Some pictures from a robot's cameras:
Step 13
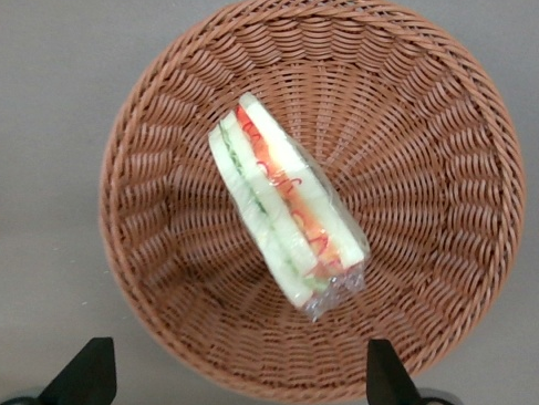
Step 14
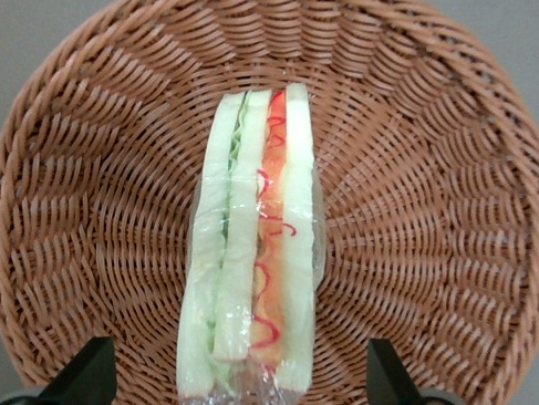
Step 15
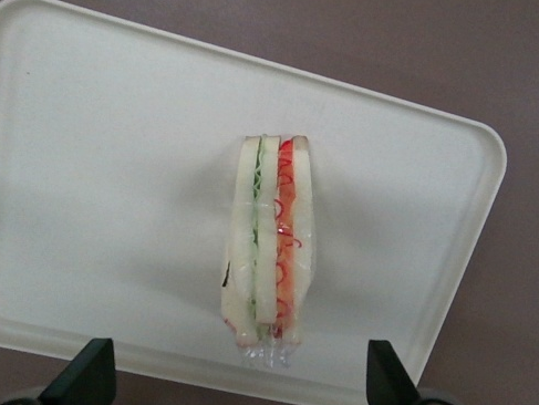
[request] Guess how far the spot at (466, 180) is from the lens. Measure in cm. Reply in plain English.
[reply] 32 cm from the camera.
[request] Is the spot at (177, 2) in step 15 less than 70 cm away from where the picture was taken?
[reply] yes
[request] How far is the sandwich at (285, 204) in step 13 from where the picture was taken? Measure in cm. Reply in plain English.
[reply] Roughly 24 cm from the viewpoint.
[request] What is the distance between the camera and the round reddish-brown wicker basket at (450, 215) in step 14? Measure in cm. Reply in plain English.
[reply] 25 cm or so.
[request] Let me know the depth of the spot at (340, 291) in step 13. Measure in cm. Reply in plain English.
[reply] Looks like 23 cm.
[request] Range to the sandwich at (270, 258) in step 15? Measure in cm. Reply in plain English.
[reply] 26 cm, roughly.
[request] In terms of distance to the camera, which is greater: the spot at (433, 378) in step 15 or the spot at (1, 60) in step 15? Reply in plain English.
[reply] I think the spot at (433, 378) in step 15.
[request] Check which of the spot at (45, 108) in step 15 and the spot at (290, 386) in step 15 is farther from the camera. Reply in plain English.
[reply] The spot at (290, 386) in step 15 is more distant.
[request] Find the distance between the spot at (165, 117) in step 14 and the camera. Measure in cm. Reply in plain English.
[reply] Looks like 25 cm.
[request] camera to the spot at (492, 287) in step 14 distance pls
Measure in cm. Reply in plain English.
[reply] Depth: 23 cm.
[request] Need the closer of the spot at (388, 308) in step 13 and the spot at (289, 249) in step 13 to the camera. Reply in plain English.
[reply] That would be the spot at (289, 249) in step 13.
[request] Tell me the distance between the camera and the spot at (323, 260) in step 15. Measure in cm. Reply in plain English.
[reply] That's 34 cm.
